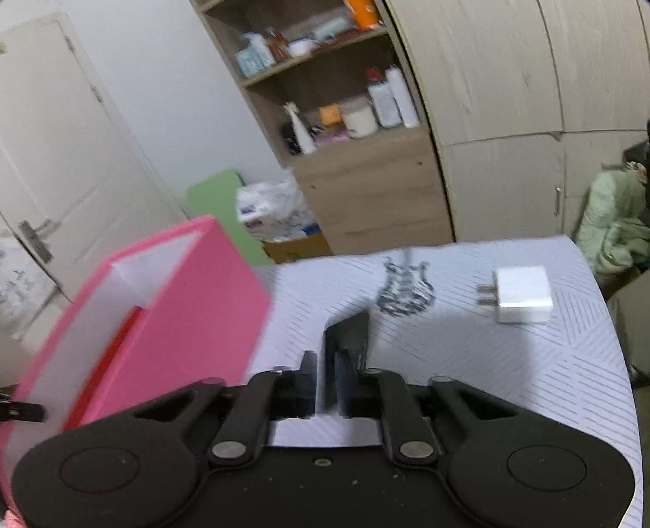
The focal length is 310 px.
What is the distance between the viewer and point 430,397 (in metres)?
0.081

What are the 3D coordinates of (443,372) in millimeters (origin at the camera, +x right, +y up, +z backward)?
(77, -69, -186)

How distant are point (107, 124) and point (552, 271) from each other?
1.758 m

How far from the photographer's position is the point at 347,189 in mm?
1001

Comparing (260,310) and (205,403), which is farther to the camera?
(260,310)

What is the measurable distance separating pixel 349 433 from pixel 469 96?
2.708ft

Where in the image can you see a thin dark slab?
(349, 333)

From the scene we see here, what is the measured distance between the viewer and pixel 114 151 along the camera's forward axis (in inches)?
48.84

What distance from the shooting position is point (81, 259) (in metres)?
1.044

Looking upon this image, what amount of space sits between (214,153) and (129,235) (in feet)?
1.870

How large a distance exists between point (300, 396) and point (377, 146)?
2.921 feet

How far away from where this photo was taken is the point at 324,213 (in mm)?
1095

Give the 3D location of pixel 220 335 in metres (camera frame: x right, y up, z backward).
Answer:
(-0.081, -0.055, -0.230)

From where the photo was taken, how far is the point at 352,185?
3.244ft

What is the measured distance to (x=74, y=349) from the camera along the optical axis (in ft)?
0.865

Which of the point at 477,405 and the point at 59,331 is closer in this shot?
the point at 477,405

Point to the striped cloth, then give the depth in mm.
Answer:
(515,375), 162 mm

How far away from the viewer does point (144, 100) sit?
3.992ft

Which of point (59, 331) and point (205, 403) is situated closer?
point (205, 403)
